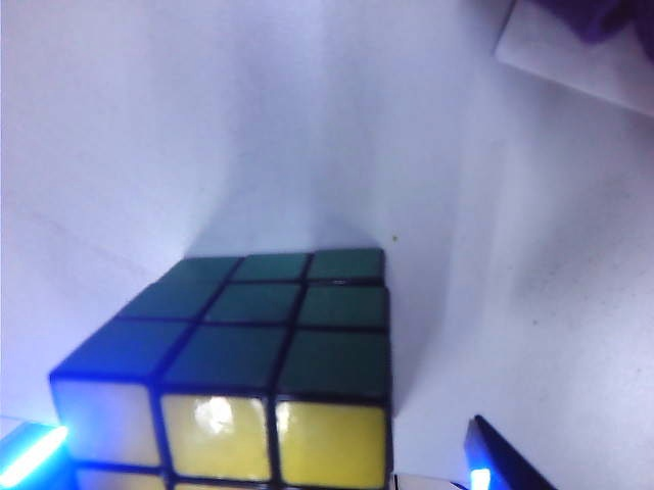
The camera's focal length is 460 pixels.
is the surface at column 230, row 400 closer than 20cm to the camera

Yep

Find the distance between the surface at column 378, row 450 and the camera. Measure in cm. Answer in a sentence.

From the lens, the surface at column 378, row 450 is about 7.7cm away.

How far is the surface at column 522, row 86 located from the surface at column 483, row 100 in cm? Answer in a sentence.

The surface at column 522, row 86 and the surface at column 483, row 100 are 0.9cm apart.

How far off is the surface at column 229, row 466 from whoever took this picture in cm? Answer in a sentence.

The depth of the surface at column 229, row 466 is 8.1cm.

